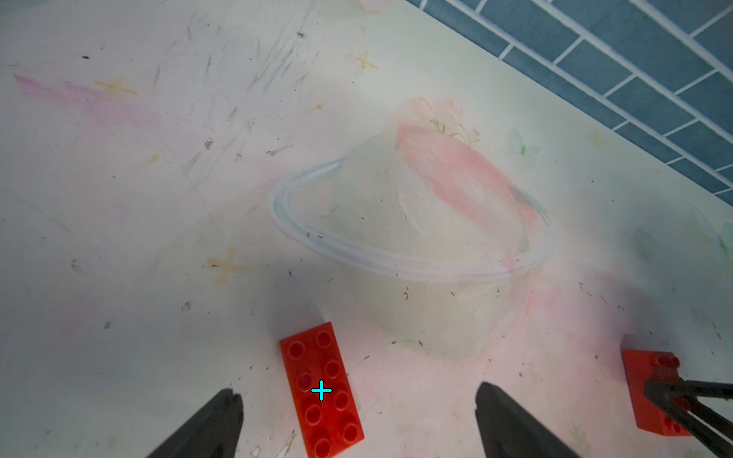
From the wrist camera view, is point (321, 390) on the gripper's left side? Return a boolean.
True
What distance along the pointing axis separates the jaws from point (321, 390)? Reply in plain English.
I'd say 0.031 m.
